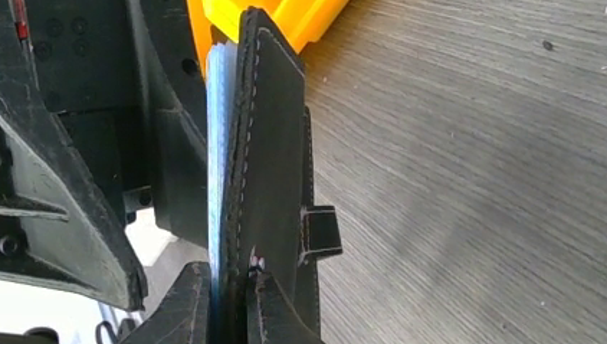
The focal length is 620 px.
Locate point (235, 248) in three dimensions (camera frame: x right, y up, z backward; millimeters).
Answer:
(-14, -16, -126)

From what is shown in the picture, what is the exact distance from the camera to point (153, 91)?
0.226 metres

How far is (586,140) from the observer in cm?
25.9

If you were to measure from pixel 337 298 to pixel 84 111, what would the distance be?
194mm

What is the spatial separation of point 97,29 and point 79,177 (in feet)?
0.249

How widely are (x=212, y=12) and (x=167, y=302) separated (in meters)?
0.324

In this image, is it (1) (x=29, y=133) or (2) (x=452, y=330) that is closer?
(1) (x=29, y=133)

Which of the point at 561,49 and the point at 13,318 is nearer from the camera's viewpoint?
the point at 561,49

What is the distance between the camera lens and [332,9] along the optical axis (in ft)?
1.331

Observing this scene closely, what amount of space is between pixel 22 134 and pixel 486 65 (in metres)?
0.218

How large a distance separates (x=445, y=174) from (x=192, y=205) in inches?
5.73

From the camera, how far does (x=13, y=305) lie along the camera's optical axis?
2.534ft

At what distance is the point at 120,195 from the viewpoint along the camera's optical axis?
23.1 centimetres

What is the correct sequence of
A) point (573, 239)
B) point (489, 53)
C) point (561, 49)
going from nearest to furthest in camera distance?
point (573, 239) < point (561, 49) < point (489, 53)

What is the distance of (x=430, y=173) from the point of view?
324 mm

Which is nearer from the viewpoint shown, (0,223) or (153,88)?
(0,223)

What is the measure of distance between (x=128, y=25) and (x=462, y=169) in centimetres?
16.9

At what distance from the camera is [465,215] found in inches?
11.78

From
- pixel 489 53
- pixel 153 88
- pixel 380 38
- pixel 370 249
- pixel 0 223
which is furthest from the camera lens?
pixel 380 38

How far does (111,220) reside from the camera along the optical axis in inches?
6.75

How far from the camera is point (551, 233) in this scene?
260mm

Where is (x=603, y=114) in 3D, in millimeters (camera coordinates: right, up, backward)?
(116, 22, -255)

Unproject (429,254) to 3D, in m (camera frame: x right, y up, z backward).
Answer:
(0.061, -0.041, -0.311)
